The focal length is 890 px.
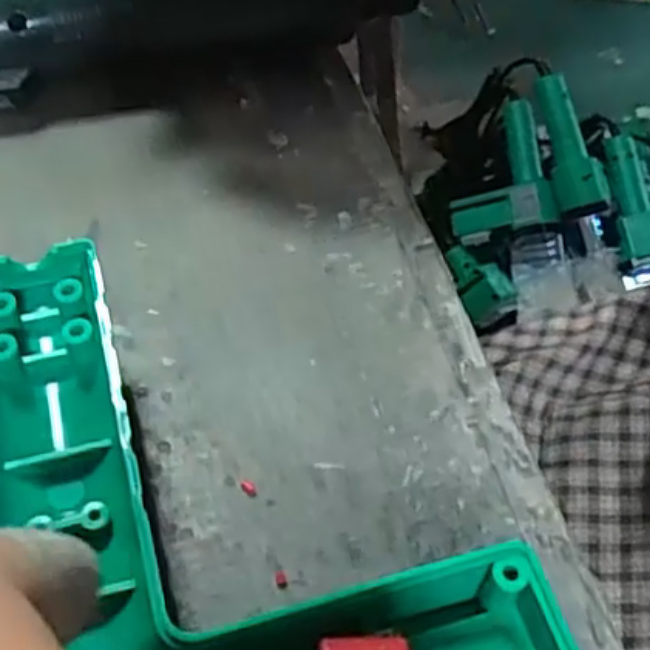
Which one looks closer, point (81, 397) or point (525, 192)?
point (81, 397)

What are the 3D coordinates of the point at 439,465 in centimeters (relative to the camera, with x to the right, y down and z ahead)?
(2.8, 3.4, 22.2)

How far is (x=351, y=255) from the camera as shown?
0.269 m

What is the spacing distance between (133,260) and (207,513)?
0.289 feet

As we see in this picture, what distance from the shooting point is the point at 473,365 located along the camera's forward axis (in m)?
0.245

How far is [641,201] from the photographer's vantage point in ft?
3.255

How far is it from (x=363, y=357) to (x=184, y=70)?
14.7 centimetres

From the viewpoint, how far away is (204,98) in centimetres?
32.5

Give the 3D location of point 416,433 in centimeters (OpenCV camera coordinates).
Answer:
(2.3, 2.7, 22.8)

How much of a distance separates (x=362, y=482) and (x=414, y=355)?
0.133 feet

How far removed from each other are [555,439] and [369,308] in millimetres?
176

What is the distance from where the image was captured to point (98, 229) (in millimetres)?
279

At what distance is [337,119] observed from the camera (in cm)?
31.7

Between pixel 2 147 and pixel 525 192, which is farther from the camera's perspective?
pixel 525 192

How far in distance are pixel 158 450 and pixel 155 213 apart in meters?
0.088

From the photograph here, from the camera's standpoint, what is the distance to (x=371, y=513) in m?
0.215

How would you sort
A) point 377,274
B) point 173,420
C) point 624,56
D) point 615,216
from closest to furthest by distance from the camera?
1. point 173,420
2. point 377,274
3. point 615,216
4. point 624,56

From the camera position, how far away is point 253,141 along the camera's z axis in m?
0.307

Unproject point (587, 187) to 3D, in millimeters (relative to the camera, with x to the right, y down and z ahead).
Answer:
(282, -148, 959)

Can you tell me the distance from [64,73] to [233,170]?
0.077 metres

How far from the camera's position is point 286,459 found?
224 millimetres

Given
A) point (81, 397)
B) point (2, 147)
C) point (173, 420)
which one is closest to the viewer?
point (81, 397)
